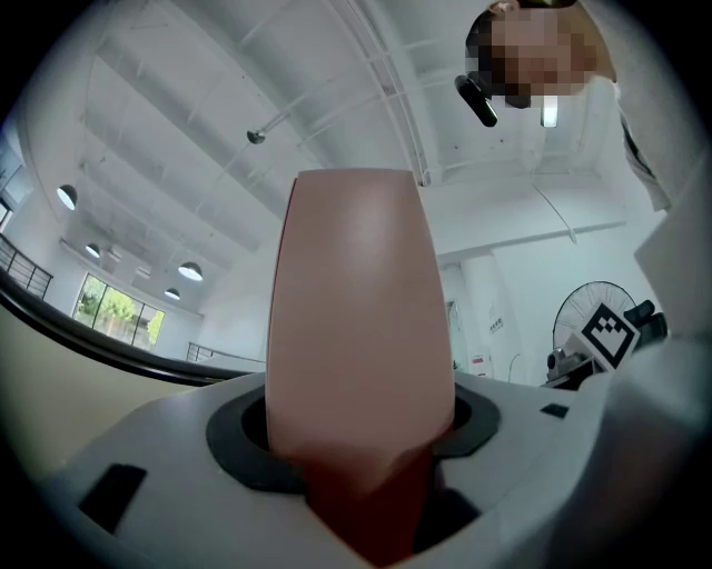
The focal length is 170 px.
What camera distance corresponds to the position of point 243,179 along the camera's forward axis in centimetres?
227.3

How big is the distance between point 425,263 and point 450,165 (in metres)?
2.567

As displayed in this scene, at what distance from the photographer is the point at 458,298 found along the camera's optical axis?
10.047 ft

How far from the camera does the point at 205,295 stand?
14.556ft

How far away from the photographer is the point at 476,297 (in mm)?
2402

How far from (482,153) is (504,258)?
1.538 meters

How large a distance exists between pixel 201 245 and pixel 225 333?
226.6 centimetres

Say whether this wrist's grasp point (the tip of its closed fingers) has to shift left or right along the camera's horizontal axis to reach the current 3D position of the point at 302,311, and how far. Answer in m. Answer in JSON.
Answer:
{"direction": "left", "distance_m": 0.031}

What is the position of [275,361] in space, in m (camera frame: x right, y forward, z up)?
(-0.033, 0.061, -0.032)

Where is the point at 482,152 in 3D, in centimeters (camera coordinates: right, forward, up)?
(168.4, 158.3, 176.9)

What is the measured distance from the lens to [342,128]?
167.2 centimetres

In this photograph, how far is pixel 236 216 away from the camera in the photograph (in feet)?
9.469

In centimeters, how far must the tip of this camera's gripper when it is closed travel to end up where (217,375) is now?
44.6

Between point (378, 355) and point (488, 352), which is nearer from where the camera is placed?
point (378, 355)

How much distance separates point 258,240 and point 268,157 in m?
2.013

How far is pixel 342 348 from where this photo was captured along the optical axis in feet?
0.206

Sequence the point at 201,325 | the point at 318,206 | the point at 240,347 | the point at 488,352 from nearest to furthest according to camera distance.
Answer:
1. the point at 318,206
2. the point at 488,352
3. the point at 240,347
4. the point at 201,325

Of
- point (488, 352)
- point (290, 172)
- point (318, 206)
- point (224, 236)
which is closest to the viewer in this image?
point (318, 206)

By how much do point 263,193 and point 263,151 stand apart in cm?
80.6

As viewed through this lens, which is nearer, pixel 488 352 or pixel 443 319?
pixel 443 319

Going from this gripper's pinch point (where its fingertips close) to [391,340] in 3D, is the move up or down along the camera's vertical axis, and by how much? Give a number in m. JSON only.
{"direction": "up", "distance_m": 0.032}

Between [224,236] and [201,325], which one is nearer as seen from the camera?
[224,236]

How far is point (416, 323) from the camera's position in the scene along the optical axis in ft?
0.204

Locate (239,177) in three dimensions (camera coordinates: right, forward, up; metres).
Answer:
(-1.967, 2.217, 1.819)

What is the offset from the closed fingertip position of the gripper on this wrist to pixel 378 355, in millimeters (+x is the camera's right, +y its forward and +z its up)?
(1, -49, 26)

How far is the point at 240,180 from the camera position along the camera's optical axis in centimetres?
224.9

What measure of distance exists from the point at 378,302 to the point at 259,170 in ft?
10.649
